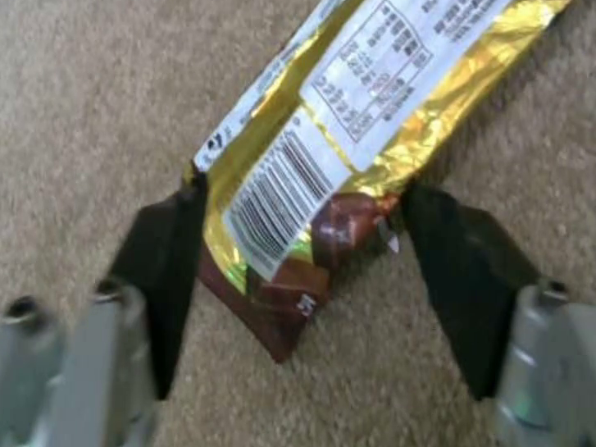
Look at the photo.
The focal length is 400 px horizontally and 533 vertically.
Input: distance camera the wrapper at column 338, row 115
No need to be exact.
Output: 13 cm.
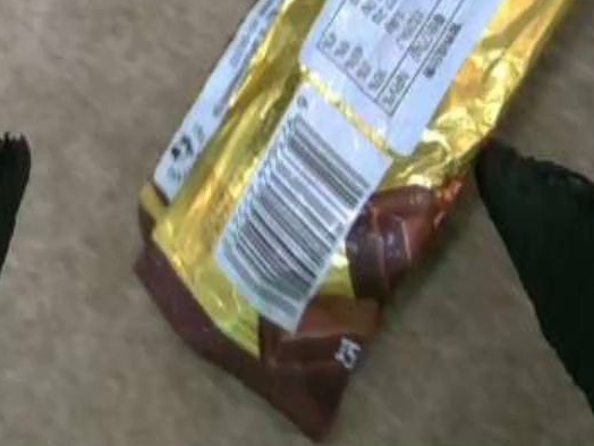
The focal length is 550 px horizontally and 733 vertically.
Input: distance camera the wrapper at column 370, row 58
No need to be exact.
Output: 13 cm.
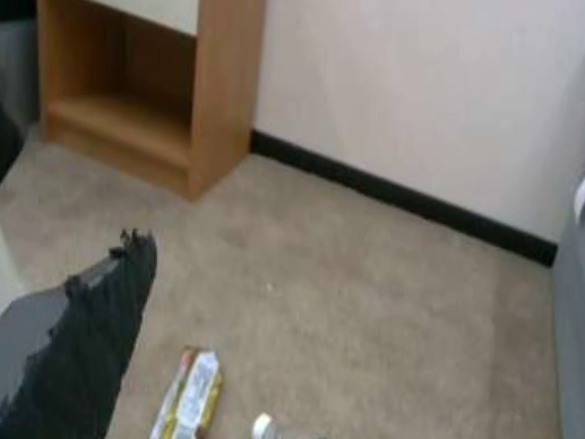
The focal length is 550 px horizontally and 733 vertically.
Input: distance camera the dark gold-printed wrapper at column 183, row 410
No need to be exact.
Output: 76 cm.
